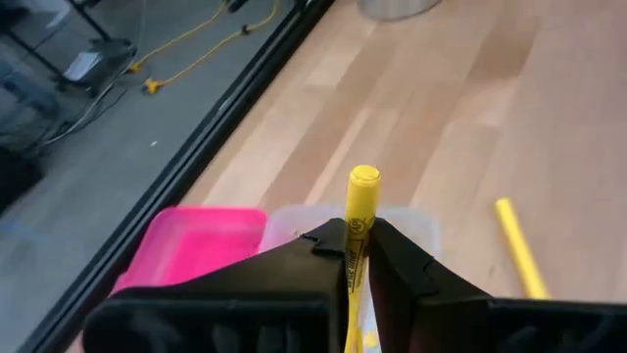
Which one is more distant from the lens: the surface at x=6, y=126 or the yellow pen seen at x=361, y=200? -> surface at x=6, y=126
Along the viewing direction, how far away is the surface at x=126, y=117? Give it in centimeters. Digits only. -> 230.7
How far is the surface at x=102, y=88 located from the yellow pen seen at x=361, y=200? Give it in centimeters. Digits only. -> 327.1
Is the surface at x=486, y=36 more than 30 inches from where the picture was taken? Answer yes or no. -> No
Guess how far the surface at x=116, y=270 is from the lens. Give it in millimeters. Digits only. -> 320
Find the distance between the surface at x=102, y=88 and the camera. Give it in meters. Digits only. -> 2.682
